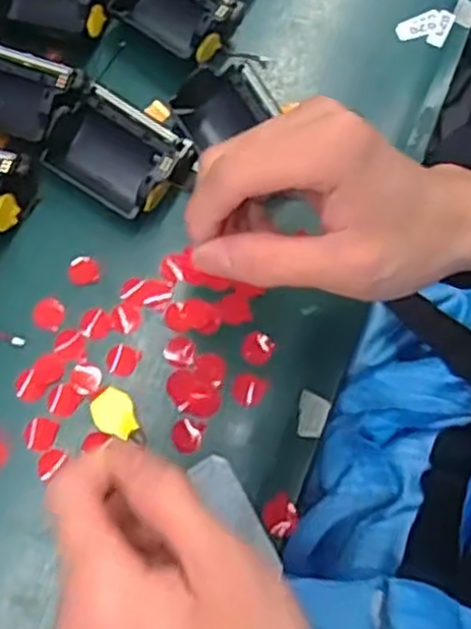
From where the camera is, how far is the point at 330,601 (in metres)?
0.460

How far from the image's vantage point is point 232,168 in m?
0.282

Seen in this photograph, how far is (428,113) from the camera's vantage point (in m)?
0.436

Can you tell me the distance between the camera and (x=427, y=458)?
0.455 m

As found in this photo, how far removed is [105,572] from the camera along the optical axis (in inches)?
10.06

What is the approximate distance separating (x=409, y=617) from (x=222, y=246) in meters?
0.177

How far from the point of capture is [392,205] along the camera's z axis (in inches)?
11.30

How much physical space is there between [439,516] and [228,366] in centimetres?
14.8

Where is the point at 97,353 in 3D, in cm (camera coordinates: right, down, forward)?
(-7.3, 1.8, 38.2)

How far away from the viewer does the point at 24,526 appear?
36.2cm

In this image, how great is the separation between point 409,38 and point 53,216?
256 millimetres

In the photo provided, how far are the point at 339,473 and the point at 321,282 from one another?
0.731ft

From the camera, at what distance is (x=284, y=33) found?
1.456ft

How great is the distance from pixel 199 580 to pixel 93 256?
19.1cm

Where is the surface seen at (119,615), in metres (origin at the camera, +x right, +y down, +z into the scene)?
(-0.038, 0.091, 0.249)

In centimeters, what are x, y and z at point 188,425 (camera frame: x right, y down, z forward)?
(-2.5, 5.2, 38.1)

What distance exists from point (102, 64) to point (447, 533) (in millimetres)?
332

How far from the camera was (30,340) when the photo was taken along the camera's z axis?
1.245 feet
